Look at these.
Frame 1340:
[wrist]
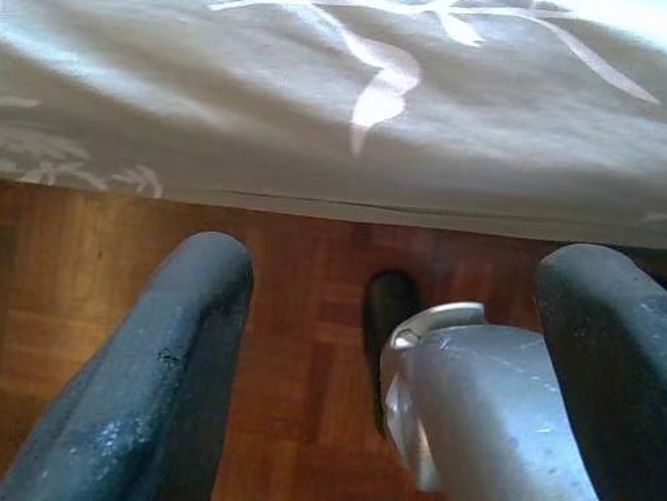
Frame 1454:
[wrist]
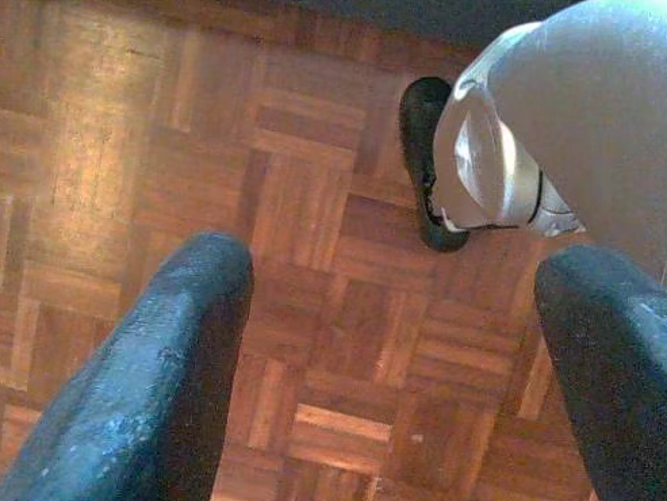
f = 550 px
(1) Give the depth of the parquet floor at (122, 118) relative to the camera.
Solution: 0.666 metres
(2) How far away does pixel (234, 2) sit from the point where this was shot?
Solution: 0.629 metres
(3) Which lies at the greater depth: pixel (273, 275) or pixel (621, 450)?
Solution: Pixel (273, 275)
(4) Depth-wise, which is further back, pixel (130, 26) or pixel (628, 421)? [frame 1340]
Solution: Pixel (130, 26)
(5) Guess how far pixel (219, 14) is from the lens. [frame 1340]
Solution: 0.194 metres
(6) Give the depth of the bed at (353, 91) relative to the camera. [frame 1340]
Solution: 0.202 metres
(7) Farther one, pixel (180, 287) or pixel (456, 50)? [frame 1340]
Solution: Pixel (456, 50)
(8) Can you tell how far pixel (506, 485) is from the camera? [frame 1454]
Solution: 0.731 metres
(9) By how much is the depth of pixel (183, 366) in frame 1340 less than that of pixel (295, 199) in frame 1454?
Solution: 0.608 metres
